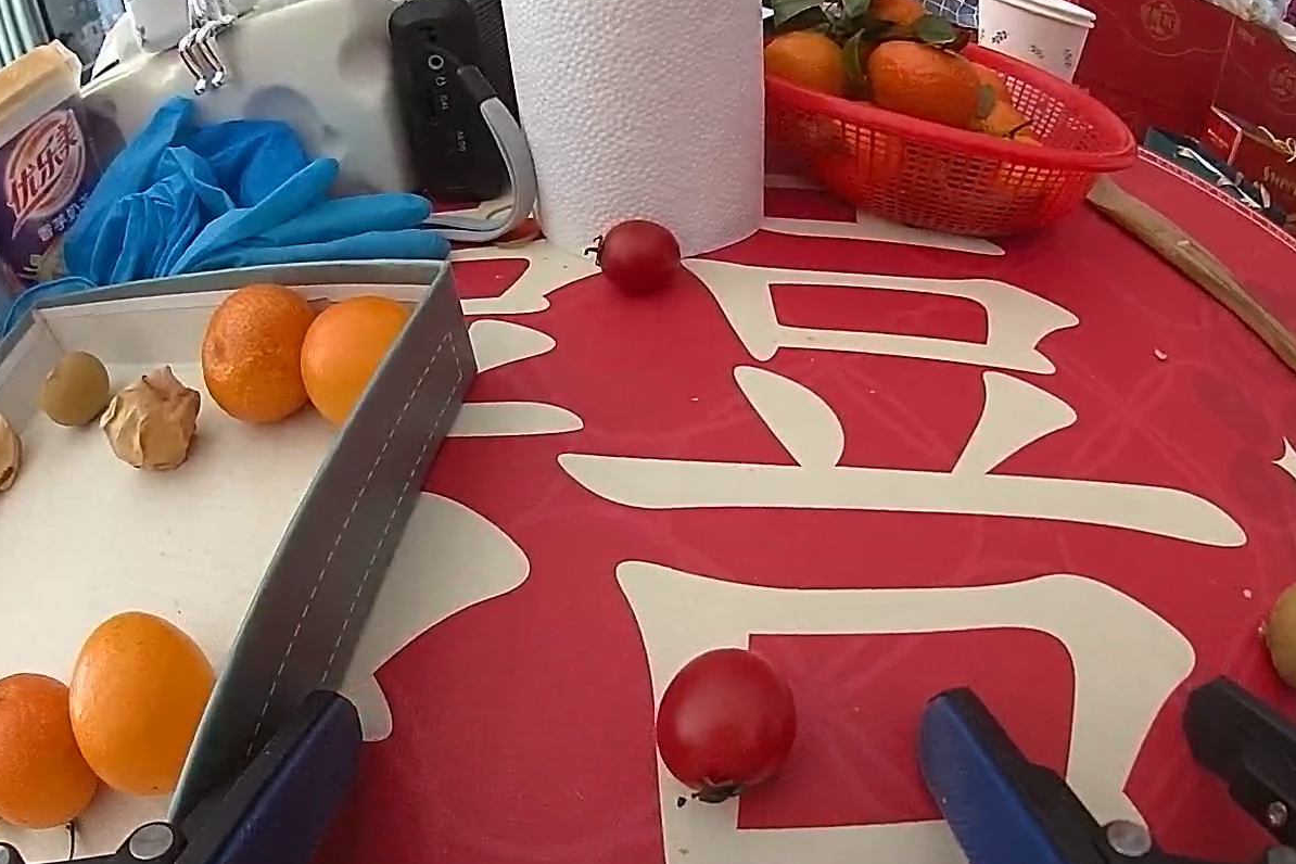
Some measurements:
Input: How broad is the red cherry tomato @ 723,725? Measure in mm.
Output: 23 mm.
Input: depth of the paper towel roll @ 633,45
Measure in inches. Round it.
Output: 6 in.
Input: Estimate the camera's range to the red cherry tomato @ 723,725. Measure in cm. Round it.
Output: 10 cm.
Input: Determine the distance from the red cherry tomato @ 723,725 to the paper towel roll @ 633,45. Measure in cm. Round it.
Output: 16 cm.
